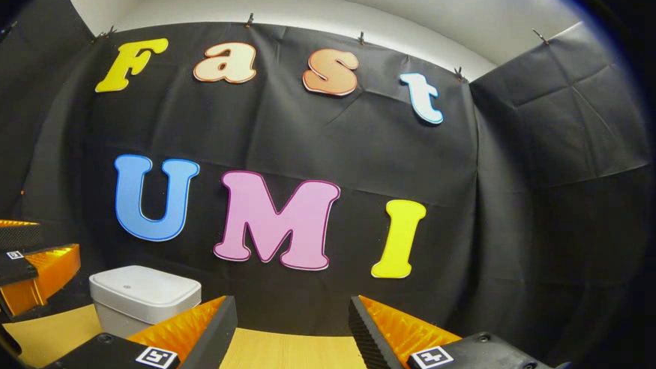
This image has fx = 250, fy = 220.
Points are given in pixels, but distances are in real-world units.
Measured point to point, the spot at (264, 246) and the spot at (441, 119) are 887 mm apart.
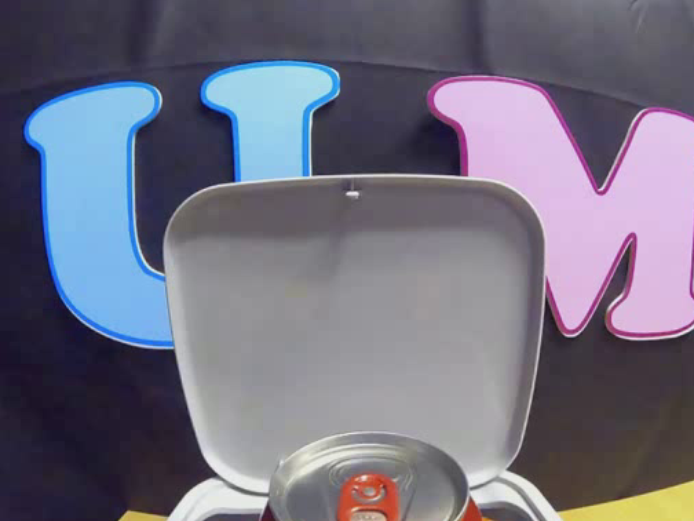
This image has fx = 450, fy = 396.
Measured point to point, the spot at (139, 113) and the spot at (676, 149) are 581 mm apart.
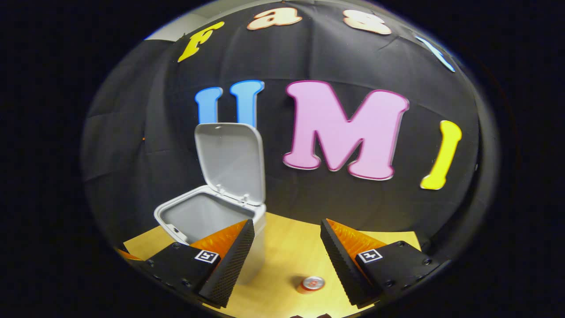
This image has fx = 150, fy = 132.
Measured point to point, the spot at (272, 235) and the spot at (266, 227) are 52 mm apart.
